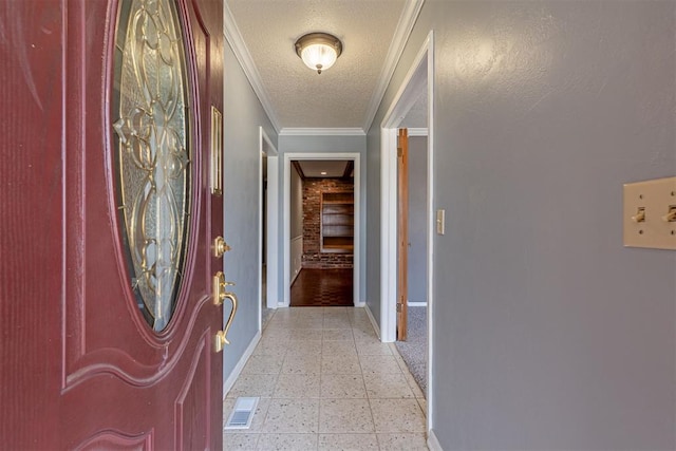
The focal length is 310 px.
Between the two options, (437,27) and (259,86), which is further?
(259,86)

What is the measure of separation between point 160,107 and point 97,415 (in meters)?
0.63

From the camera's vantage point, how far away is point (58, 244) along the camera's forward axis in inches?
16.4

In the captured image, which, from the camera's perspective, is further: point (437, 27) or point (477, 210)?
point (437, 27)

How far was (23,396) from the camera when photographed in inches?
14.2

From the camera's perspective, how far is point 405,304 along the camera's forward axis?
9.83 ft

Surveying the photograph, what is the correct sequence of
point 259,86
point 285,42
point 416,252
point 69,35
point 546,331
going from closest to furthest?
1. point 69,35
2. point 546,331
3. point 285,42
4. point 259,86
5. point 416,252

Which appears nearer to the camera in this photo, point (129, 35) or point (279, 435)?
point (129, 35)

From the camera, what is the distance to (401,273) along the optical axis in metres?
2.96

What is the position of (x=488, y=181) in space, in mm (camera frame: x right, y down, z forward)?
(512, -151, 1049)

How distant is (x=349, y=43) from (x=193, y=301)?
6.80 ft

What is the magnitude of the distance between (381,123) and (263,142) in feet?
4.36

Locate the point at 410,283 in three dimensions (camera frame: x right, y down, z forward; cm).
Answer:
(99, 79, 421)

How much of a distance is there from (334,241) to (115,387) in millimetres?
8224

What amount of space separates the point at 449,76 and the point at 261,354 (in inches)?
98.7

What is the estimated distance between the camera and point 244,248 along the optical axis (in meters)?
2.57

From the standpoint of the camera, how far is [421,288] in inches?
166

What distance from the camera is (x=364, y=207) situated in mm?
4102

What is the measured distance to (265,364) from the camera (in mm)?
2490

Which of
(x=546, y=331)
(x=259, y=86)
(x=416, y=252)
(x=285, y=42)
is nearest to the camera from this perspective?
(x=546, y=331)

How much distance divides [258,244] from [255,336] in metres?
0.87

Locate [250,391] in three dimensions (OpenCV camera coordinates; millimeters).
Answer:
(-595, 1133, 2105)

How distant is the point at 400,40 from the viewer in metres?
2.07
